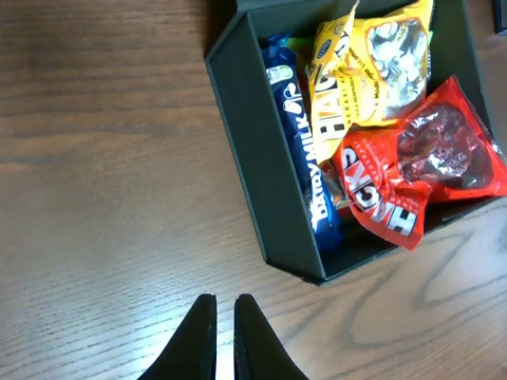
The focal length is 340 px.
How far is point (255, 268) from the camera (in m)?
0.294
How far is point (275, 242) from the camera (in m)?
0.269
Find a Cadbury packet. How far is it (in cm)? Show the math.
Location: (278, 54)
Edges: (273, 36), (328, 248)
Span in the image = sqrt((328 - 273)^2 + (248 - 36)^2) = 219 px
Actual span: about 16.9 cm
Distance = focal length * actual span / span in the image = 340 * 16.9 / 219 = 26.2 cm
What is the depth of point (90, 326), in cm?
25.0
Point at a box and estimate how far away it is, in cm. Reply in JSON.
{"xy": [264, 17], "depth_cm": 22.2}
